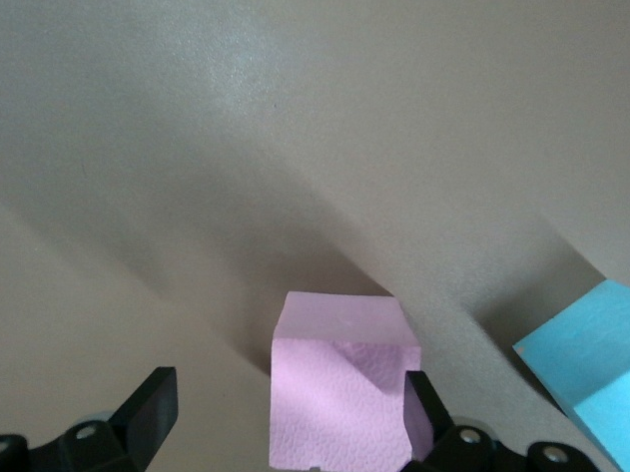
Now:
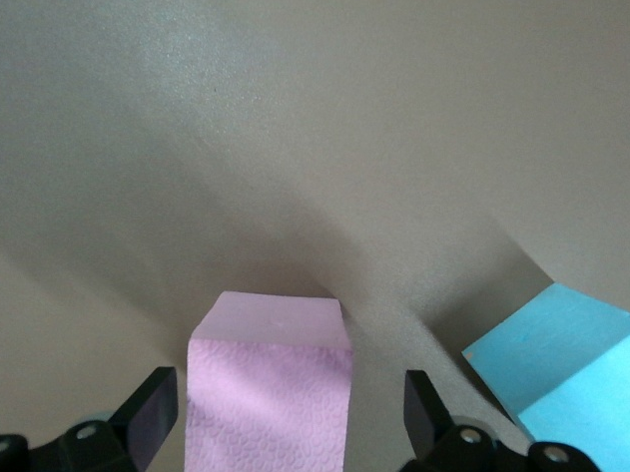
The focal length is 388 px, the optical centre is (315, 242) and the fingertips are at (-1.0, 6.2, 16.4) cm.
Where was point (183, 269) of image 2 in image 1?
[249, 272]
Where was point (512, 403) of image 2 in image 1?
[566, 396]
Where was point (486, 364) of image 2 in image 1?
[538, 359]
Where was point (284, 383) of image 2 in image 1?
[357, 377]
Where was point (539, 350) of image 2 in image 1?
[593, 346]
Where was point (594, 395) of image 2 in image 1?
out of view
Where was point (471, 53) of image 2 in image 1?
[521, 57]
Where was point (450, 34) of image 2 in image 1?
[500, 39]
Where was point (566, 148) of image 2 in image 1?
[619, 146]
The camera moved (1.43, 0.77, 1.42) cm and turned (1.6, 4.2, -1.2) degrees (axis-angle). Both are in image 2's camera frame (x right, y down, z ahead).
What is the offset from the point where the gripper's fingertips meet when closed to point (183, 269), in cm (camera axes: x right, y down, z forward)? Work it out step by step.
In image 1: (249, 272)
Lens distortion: small
With the camera's turn undone = (249, 272) rotated by (-1.6, -4.2, 1.2) degrees = (218, 282)
Parallax in x = 218 - 183 = 35 px
Pixels from centre = 218 - 315 = -97 px
Depth = (focal length · move right - pixels from centre · move ahead) / parallax = (388 · 1.43 - (-97) · 1.42) / 35 = (554.84 - (-137.74)) / 35 = 692.58 / 35 = 19.8 cm
Right of the camera = (x - centre x) · depth / focal length = (183 - 315) · 19.8 / 388 = -6.7 cm
Down from the camera = (y - centre y) · depth / focal length = (269 - 242) · 19.8 / 388 = 1.4 cm
From the fingertips = (right, down, depth) - fingertips = (-6.7, 1.4, 19.8) - (-1.0, 6.2, 16.4) = (-5.7, -4.8, 3.4) cm
Would closing now pinch that exact spot? no
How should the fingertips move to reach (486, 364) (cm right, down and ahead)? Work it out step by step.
In image 1: (538, 359)
Lens distortion: small
With the camera's turn undone = (538, 359) rotated by (-1.6, -4.2, 1.2) degrees = (501, 370)
Parallax in x = 501 - 486 = 15 px
Pixels from centre = 501 - 315 = 186 px
Depth = (focal length · move right - pixels from centre · move ahead) / parallax = (388 · 1.43 - 186 · 1.42) / 15 = (554.84 - 264.12) / 15 = 290.72 / 15 = 19.4 cm
Right of the camera = (x - centre x) · depth / focal length = (486 - 315) · 19.4 / 388 = 8.5 cm
Down from the camera = (y - centre y) · depth / focal length = (364 - 242) · 19.4 / 388 = 6.1 cm
From the fingertips = (right, down, depth) - fingertips = (8.5, 6.1, 19.4) - (-1.0, 6.2, 16.4) = (9.5, -0.1, 3.0) cm
Would closing now pinch that exact spot? no
